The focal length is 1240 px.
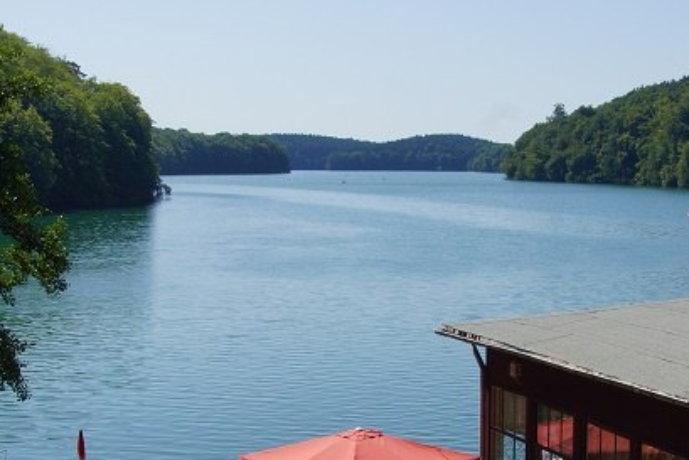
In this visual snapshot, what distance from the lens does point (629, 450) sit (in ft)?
54.2

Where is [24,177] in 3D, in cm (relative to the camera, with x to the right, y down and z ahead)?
(-363, -58, 1436)

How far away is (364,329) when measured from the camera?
181ft

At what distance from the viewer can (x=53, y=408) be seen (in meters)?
38.5

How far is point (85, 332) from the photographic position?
174ft

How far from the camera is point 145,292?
221 ft

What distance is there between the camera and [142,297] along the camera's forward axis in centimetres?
6501

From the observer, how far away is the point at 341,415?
37.2 metres

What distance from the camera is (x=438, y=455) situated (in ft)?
62.2

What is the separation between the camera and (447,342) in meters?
51.3
